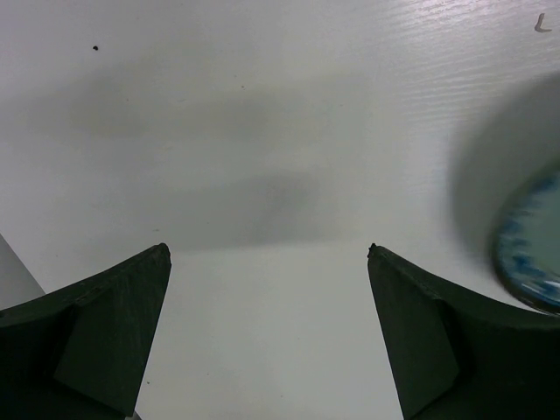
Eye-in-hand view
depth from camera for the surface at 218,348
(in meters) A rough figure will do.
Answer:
0.30 meters
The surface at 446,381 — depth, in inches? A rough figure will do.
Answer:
3 inches
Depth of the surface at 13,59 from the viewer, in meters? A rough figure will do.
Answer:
0.19 meters
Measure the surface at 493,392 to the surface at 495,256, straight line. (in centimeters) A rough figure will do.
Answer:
18 centimeters
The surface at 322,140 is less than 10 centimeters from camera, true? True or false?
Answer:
false
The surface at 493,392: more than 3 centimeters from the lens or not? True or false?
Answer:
true
